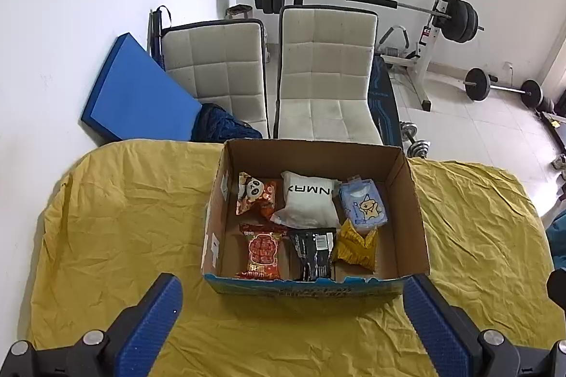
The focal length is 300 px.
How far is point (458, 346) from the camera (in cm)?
7.0
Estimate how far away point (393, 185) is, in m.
0.561
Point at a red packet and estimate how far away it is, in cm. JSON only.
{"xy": [262, 252], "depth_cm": 48.1}
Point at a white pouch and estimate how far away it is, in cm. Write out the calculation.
Position in the image: (308, 199)
Edges: (303, 228), (313, 177)
Apparent span = sqrt((313 - 303)^2 + (228 - 177)^2) = 52 px
Actual span: about 9.5 cm
Depth = focal length * actual span / apparent span = 300 * 9.5 / 52 = 54.8 cm
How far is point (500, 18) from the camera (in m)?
1.673
